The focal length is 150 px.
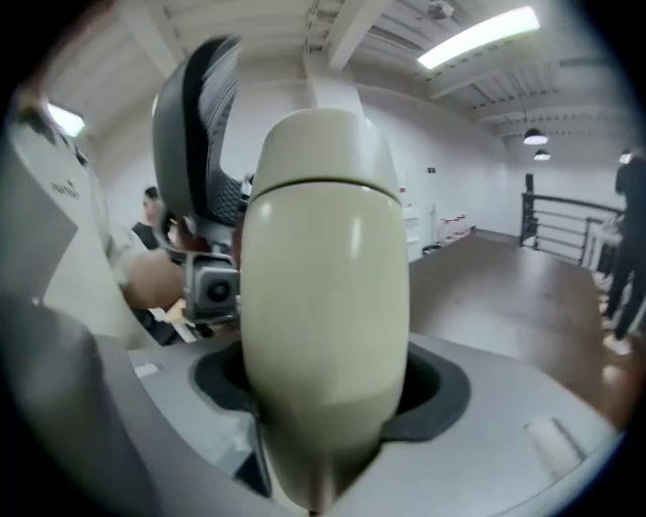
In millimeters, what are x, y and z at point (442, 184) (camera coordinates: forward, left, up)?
(2152, -2034, 1237)

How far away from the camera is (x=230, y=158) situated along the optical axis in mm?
1326

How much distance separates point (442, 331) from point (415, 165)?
96.70 inches

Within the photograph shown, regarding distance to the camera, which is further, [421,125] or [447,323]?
[421,125]

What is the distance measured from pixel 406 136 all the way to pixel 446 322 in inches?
98.99

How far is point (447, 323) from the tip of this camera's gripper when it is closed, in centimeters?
45.6

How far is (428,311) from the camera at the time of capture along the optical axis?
1.367 feet

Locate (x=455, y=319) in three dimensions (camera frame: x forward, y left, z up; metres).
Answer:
(0.350, -0.381, -0.191)

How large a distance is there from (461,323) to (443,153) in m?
3.077

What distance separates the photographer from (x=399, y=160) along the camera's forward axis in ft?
6.012

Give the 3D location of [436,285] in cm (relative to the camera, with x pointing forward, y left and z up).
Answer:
(51.6, -43.1, -11.9)

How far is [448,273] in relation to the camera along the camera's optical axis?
56.1 centimetres

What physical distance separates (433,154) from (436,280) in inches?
103.02

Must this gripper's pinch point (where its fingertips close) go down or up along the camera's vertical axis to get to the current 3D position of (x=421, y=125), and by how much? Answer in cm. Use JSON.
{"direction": "up", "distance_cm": 210.0}

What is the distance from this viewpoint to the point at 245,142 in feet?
4.333

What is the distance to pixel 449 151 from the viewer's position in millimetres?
2017

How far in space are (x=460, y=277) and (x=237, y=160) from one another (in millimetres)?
2067

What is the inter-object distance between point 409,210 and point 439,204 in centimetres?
110.0

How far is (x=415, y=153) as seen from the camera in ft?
6.132

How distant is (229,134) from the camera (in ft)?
4.054

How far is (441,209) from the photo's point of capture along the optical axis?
2.278 meters
